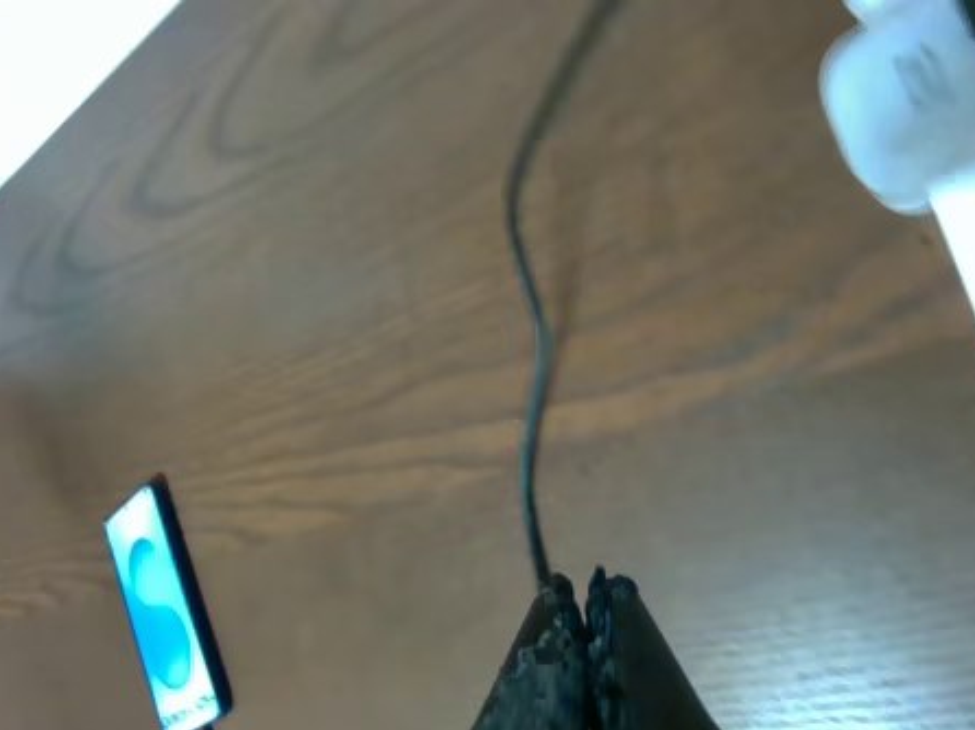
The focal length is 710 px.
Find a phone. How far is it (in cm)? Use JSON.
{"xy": [184, 674], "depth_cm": 44.5}
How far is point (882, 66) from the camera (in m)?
0.187
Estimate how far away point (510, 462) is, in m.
0.321
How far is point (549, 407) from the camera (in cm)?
31.0
